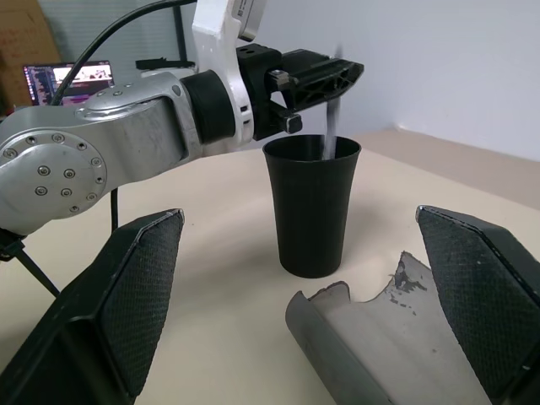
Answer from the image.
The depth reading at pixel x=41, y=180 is 17 cm.
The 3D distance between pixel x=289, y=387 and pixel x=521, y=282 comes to 18 cm.
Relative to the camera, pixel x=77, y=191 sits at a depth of 18 cm.
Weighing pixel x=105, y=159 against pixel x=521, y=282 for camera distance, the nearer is pixel x=521, y=282.
